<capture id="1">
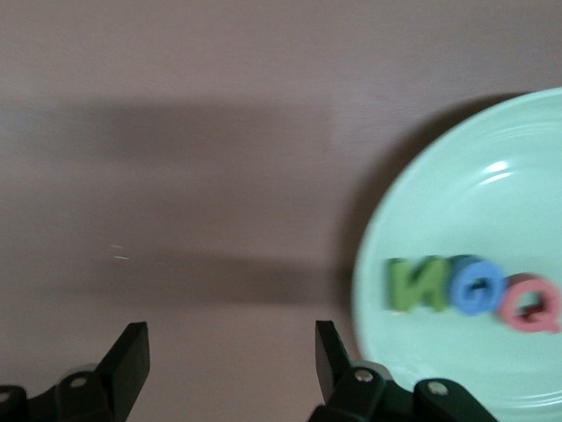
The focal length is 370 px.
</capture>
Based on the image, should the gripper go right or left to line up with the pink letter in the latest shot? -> right
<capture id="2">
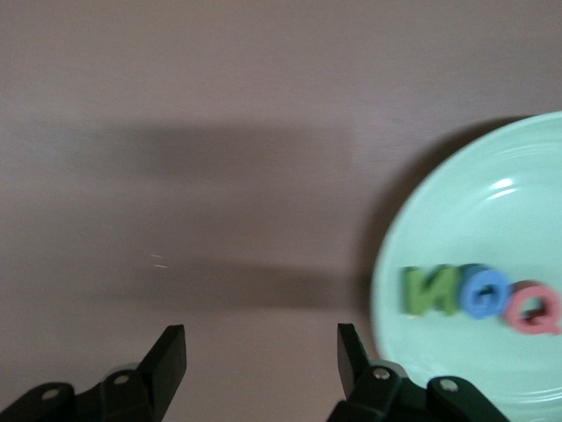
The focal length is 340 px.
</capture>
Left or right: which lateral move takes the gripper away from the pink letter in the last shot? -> left
